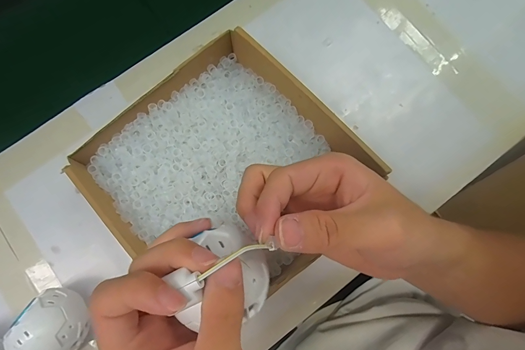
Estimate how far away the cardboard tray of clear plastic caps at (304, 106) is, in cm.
28.2
